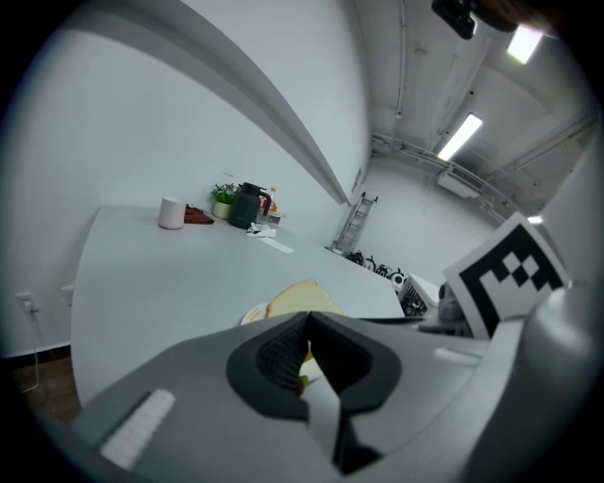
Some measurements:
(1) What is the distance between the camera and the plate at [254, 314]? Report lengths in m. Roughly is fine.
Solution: 0.21 m
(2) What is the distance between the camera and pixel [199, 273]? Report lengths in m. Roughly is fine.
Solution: 0.25 m
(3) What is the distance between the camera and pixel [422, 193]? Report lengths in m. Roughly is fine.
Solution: 2.76 m
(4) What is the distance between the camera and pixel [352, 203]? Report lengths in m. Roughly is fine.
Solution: 3.27 m
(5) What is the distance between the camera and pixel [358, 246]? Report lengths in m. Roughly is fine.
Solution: 3.41 m
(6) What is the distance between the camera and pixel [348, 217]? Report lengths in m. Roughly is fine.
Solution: 3.43 m
